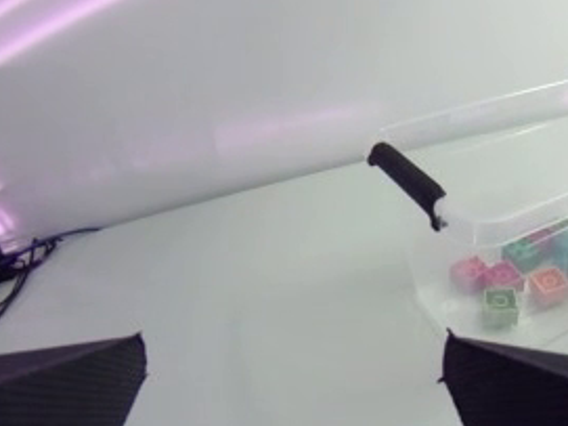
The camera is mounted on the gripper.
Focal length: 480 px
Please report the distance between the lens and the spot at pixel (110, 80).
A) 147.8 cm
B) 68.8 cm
B
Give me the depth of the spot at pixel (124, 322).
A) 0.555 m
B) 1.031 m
A
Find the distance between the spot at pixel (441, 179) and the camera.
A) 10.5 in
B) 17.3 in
B
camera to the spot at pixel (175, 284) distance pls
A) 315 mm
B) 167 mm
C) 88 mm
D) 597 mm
D
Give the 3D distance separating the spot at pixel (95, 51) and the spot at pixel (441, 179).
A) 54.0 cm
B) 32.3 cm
A
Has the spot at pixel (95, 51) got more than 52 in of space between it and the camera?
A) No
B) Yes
A
